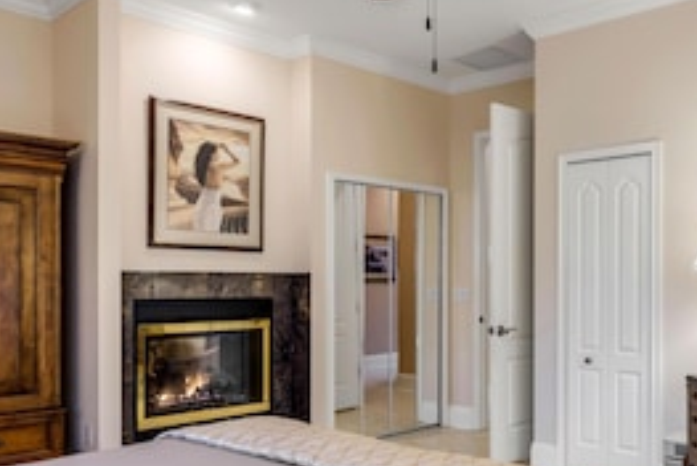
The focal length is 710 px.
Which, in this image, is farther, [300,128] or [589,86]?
[300,128]

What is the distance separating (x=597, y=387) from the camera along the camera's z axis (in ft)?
13.2

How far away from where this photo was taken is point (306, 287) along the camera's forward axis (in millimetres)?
4941

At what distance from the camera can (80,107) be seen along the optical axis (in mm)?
4398

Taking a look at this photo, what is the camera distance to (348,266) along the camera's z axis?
17.7 ft

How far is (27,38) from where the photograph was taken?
4.68m

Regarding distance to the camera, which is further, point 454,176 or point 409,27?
point 454,176

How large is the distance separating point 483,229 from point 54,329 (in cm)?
312

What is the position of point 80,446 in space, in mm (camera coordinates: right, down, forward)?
(-1429, 1189, 4085)

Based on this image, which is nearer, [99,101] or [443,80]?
[99,101]

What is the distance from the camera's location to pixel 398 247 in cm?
580

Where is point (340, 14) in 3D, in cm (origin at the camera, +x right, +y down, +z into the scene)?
(-1, -134, 466)

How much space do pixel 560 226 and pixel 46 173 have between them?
2905 mm

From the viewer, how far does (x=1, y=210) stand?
3977 mm

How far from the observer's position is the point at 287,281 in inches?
194

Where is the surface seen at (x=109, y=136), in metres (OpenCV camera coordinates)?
(-1.26, -0.51, 4.24)

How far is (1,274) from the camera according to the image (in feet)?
12.9

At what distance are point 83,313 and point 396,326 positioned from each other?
2.44 meters

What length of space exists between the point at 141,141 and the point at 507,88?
275cm

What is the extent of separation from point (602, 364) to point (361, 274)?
2105mm

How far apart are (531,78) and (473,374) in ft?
7.80
